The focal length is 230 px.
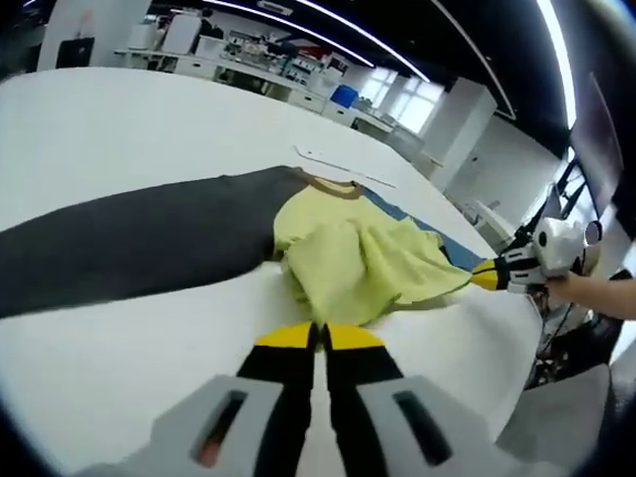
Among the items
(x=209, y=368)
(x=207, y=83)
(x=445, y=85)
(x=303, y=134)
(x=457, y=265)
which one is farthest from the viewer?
(x=445, y=85)

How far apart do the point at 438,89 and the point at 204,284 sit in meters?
6.43

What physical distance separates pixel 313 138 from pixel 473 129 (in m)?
4.69

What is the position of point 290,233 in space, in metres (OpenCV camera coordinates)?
(-0.029, -0.005, 0.249)

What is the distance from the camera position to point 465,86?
3.31m

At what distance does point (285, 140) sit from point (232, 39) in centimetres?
651.9

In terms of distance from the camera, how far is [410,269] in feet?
0.87

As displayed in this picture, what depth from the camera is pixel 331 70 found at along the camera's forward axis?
6.813ft

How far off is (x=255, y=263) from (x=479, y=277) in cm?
31.7

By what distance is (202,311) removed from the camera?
14.6cm

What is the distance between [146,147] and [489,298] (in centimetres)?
66.8

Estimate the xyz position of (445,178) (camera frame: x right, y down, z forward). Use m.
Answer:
(2.629, -1.201, 4.164)

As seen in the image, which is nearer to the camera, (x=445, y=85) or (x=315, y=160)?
(x=315, y=160)

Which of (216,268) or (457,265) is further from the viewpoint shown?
(457,265)

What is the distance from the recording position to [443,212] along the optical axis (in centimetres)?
67.3

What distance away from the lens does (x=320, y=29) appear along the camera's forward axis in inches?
174.05

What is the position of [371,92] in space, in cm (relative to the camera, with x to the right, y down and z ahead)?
(165.2, -442.1, 595.1)

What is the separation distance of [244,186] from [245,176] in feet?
0.09

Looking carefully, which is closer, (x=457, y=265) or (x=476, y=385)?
(x=476, y=385)

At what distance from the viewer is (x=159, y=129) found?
292mm

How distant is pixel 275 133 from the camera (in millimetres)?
502

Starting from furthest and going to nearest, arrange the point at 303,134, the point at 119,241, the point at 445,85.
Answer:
the point at 445,85, the point at 303,134, the point at 119,241

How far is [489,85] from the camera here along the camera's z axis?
2908 mm
